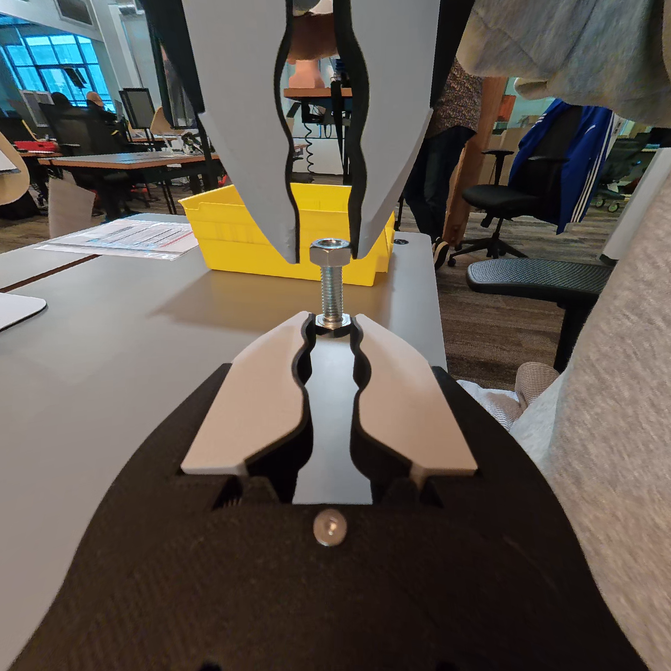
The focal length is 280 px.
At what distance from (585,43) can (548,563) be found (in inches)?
12.29

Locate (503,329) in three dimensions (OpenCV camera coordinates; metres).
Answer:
(0.957, -0.033, 1.601)

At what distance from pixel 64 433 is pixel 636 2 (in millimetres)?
476

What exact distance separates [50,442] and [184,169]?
2807mm

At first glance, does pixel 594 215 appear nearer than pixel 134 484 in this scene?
No

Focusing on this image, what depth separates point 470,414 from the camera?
7.6 centimetres

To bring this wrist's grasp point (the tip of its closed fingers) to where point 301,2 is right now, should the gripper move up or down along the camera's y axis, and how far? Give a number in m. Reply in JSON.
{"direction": "up", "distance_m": 0.115}

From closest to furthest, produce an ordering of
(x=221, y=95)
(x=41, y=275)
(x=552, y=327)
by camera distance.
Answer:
(x=221, y=95), (x=41, y=275), (x=552, y=327)

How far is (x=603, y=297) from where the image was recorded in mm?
158

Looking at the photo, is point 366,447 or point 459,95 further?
point 459,95

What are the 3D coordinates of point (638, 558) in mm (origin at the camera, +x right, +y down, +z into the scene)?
(145, 107, 135)

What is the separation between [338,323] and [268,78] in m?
0.087

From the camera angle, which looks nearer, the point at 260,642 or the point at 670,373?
the point at 260,642

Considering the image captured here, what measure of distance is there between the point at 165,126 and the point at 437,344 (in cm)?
283.9

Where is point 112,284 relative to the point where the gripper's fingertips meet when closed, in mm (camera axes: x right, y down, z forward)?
(-325, -65, 267)

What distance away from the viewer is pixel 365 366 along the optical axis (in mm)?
96

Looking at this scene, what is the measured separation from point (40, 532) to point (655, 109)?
1.662ft

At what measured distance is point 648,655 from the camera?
122 millimetres

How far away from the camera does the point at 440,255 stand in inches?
82.39

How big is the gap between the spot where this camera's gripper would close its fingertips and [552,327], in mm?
1939

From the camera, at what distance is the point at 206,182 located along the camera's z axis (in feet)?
10.019

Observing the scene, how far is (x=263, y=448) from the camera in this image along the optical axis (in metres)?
0.067

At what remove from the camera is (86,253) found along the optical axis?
1.681 ft

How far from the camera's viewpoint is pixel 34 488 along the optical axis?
0.177 meters

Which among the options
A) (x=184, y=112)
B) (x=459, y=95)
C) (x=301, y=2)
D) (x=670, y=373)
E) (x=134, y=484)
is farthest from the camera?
(x=459, y=95)

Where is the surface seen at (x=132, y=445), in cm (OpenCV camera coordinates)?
(-14.6, 7.9, 20.2)

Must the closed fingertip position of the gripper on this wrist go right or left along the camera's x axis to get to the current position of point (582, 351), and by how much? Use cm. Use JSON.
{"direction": "right", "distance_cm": 14.0}
